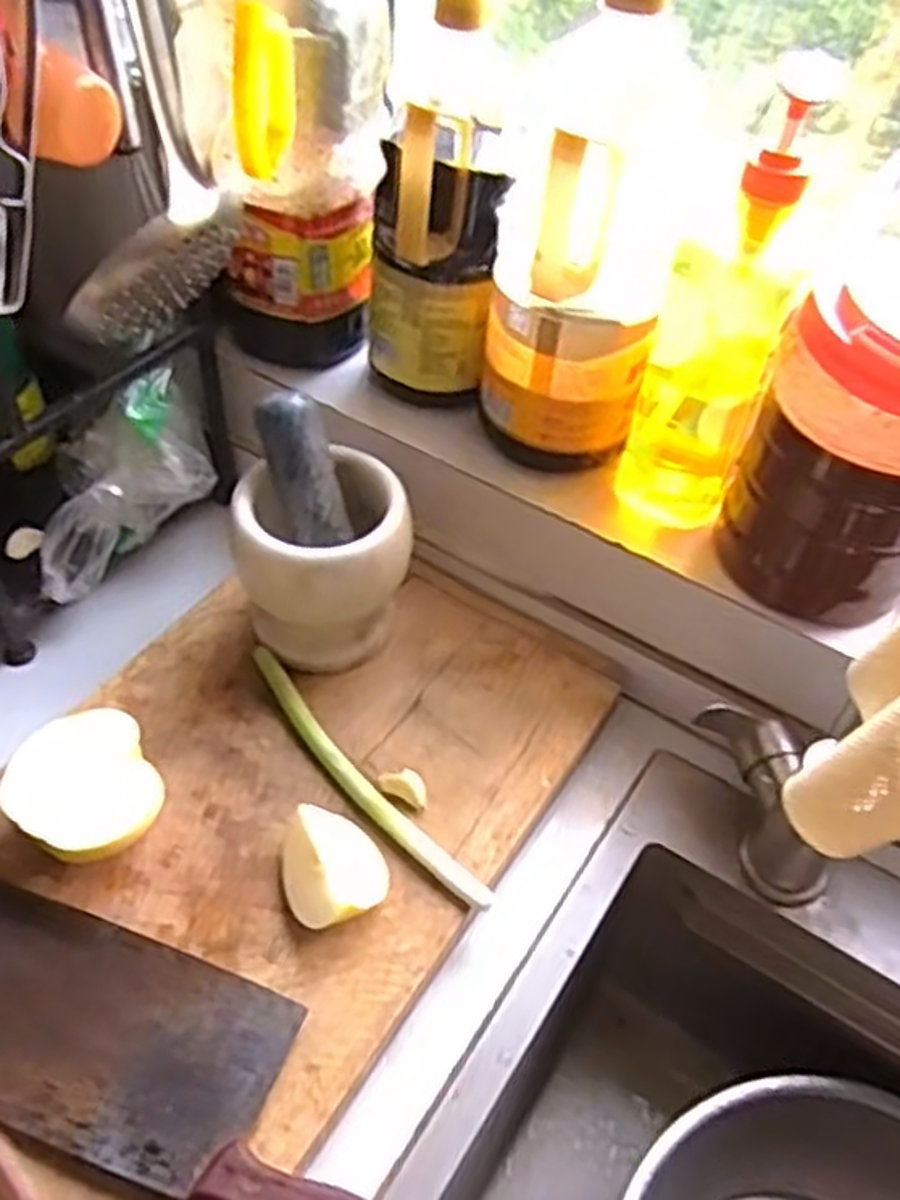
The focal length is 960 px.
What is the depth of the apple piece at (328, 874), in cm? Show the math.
Edges: (312, 804), (312, 931)
True size ≈ 7.1 cm
Apparent size = 931 − 804 = 127 px
Depth = focal length × true size / apparent size = 960 × 7.1 / 127 = 53.7 cm
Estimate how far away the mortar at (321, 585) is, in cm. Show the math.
Edges: (332, 444), (332, 672)
True size ≈ 14.9 cm
Apparent size = 672 − 444 = 228 px
Depth = focal length × true size / apparent size = 960 × 14.9 / 228 = 62.7 cm
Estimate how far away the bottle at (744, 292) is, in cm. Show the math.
Edges: (814, 48), (655, 526)
True size ≈ 29.5 cm
Apparent size = √((814 − 655)² + (526 − 48)²) = 504 px
Depth = focal length × true size / apparent size = 960 × 29.5 / 504 = 56.2 cm
